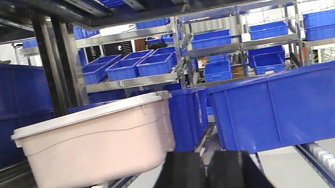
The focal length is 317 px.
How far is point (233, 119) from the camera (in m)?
0.71
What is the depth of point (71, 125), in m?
0.60
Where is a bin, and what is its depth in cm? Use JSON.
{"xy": [94, 138], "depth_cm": 60.0}
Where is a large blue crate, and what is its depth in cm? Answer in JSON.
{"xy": [305, 103], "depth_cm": 68.8}
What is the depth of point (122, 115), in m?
0.59
